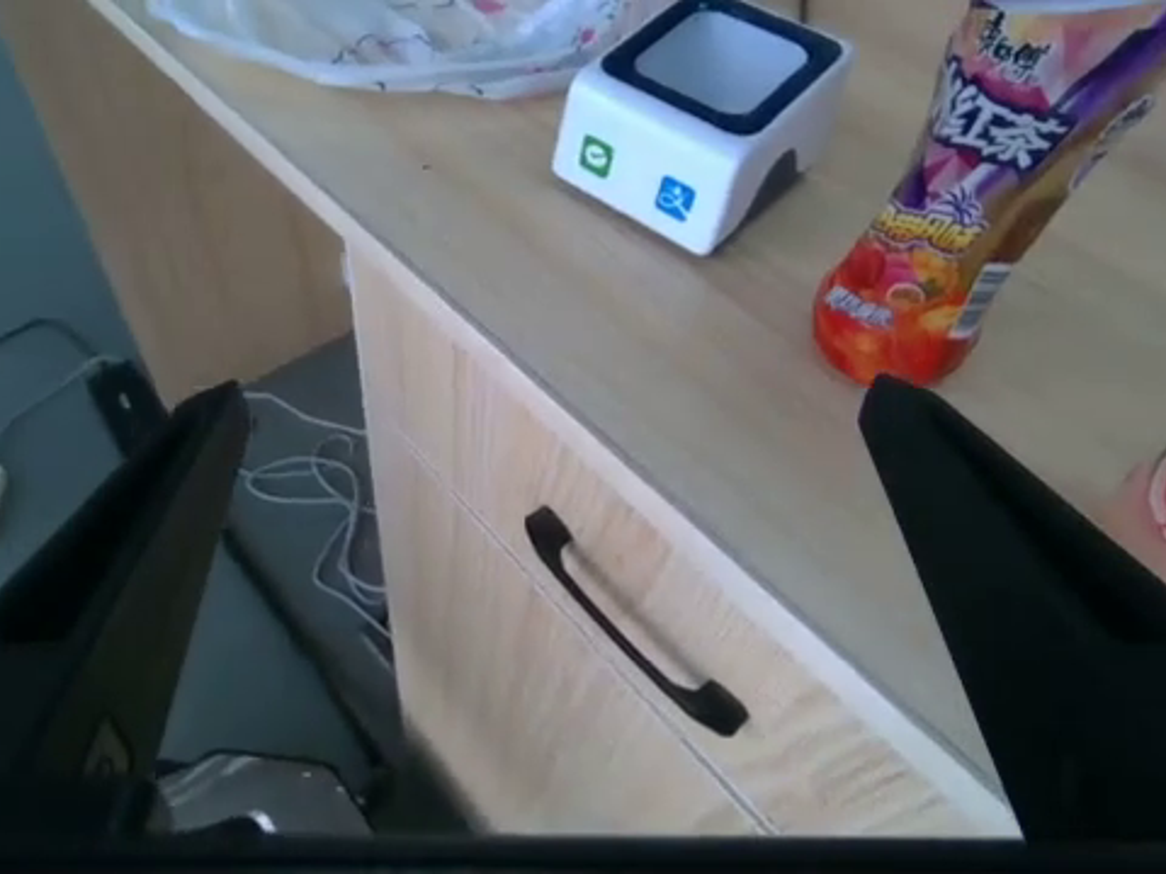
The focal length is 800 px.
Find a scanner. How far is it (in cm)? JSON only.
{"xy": [703, 122], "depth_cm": 34.3}
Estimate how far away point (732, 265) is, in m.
0.382
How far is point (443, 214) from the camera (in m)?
0.407
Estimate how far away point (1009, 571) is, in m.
0.088
